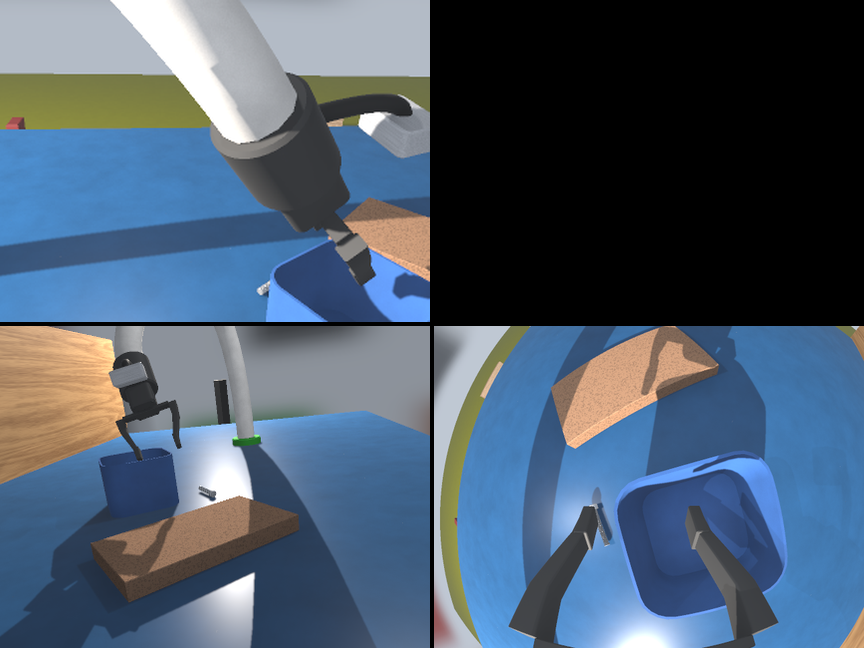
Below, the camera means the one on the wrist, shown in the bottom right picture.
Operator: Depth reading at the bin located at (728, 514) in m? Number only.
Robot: 0.189
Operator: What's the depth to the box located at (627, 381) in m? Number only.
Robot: 0.205
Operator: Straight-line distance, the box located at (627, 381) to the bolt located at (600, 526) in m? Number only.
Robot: 0.193
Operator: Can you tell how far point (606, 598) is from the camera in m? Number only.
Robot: 0.209
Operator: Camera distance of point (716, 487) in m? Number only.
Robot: 0.194
